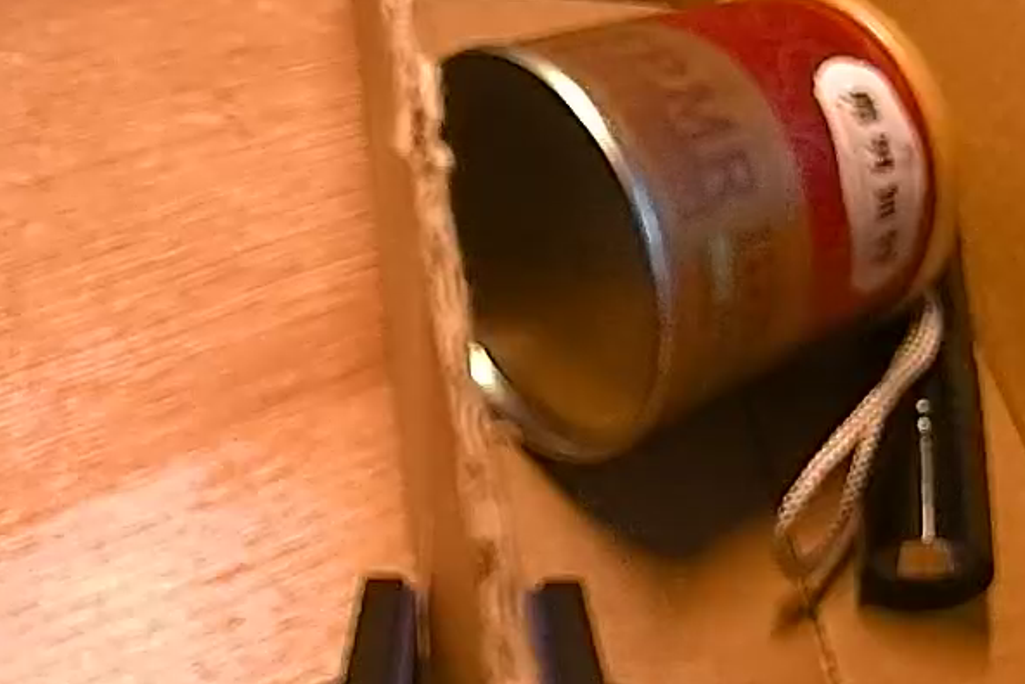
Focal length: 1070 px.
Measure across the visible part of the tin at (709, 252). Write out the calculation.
True size ≈ 4.7 cm
Opposite edges: (654, 15), (740, 382)
Size in the image = √((740 - 654)² + (382 - 15)²) = 377 px
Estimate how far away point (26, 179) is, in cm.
16.8
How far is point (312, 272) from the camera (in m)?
0.167
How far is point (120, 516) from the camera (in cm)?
13.4
